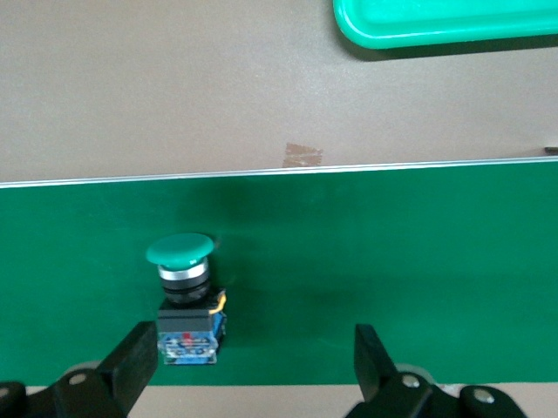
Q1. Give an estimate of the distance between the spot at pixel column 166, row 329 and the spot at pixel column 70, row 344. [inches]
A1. 3.9 inches

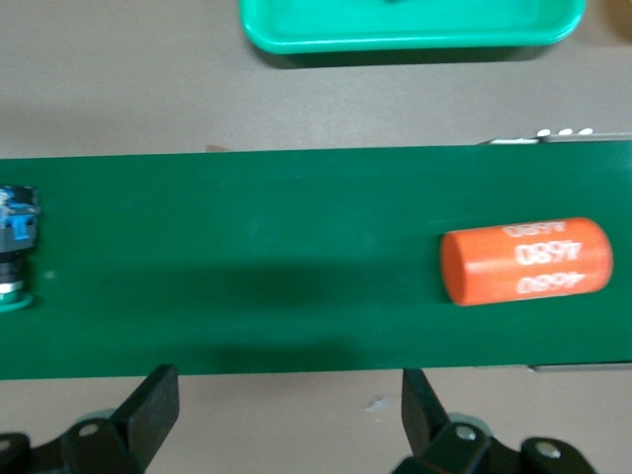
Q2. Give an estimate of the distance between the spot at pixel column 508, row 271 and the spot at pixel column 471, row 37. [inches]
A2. 7.1 inches

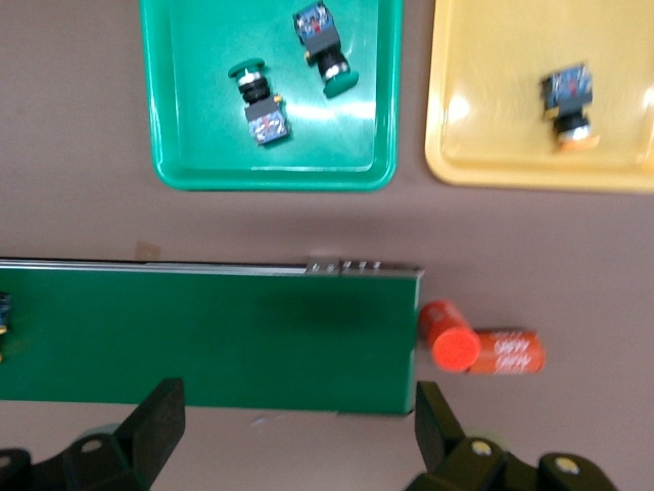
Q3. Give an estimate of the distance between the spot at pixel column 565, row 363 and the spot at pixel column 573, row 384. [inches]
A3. 1.2 inches

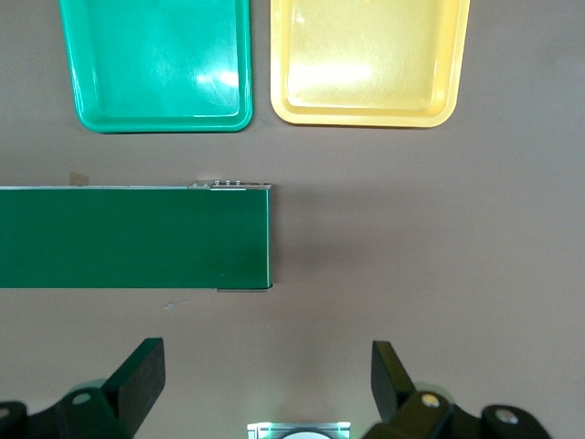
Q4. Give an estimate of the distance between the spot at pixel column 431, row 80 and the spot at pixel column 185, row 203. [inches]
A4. 15.7 inches

